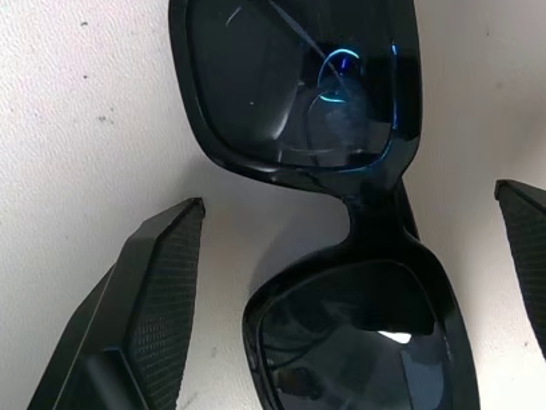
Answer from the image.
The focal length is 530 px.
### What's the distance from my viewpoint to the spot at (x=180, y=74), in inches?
Its depth is about 4.9 inches.

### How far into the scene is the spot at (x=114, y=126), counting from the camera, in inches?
About 5.0 inches from the camera.

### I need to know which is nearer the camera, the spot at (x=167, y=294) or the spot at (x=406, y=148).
Pretty sure it's the spot at (x=167, y=294).

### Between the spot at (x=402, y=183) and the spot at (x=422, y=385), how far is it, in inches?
2.1 inches

